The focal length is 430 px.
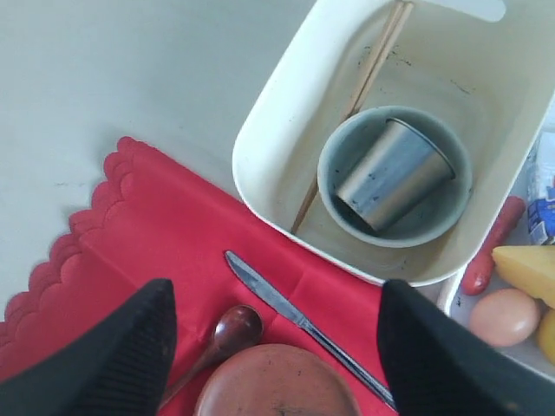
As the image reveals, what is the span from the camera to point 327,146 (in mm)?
395

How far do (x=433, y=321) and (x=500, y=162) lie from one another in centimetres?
27.8

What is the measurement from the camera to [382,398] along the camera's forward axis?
370mm

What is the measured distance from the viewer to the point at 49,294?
44.9 cm

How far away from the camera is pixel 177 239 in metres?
0.439

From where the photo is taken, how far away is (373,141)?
1.233 feet

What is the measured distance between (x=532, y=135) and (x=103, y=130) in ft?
1.406

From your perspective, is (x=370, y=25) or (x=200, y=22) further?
(x=200, y=22)

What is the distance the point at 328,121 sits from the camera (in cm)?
45.0

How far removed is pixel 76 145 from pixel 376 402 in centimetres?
41.6

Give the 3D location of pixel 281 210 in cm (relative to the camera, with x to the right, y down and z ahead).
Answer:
(0.6, 2.0, 43.0)

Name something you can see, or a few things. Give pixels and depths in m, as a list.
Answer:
- pale round bowl [330,177]: 0.390 m
- steel cup [391,173]: 0.348 m
- wooden chopsticks [363,80]: 0.452 m

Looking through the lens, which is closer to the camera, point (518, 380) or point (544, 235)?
point (518, 380)

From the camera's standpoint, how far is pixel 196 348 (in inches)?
16.04

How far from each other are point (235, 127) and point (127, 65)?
163 millimetres

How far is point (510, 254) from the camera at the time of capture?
342 mm

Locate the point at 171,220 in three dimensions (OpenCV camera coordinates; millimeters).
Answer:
(-108, 31, 445)
